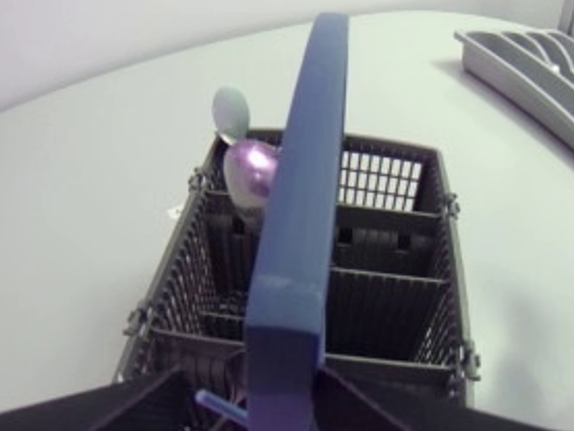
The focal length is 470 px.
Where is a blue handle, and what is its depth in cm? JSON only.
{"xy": [291, 278], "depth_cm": 10.3}
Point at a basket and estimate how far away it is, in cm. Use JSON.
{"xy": [396, 309], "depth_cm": 25.9}
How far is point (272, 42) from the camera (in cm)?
70.2
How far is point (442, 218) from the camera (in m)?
0.270
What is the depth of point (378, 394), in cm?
7.8
